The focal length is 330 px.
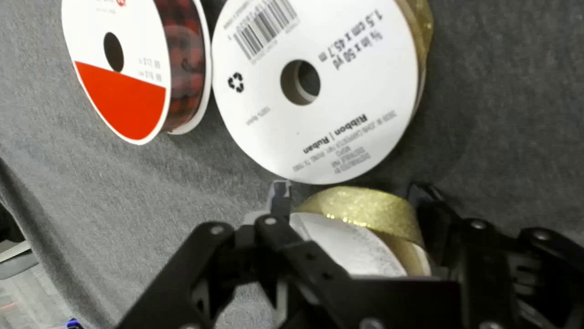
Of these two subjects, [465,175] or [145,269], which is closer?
[465,175]

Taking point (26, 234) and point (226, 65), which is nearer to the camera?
point (226, 65)

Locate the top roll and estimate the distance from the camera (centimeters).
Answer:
(351,247), 14.6 centimeters

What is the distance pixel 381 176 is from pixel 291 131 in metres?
0.051

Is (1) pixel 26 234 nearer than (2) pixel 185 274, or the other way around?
(2) pixel 185 274

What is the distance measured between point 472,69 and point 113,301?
0.383 m

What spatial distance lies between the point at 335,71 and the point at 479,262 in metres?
0.083

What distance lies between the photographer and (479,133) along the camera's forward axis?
0.455ft

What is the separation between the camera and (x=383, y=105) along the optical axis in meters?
0.132

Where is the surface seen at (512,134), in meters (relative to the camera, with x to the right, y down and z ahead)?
(0.087, -0.013, 0.134)

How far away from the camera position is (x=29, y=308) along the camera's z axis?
7.562ft

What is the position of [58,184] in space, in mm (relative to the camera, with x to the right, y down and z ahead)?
(-214, 17, 307)

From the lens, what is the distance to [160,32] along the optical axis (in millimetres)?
140

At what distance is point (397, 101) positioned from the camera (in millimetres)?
129

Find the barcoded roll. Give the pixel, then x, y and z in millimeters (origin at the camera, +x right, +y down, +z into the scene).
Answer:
(337, 96), at (18, -29, 138)

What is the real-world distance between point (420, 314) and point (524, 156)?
90mm

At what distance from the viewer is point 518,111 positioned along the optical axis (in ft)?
0.425

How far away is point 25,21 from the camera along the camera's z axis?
0.775ft

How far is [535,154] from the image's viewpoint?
0.437ft
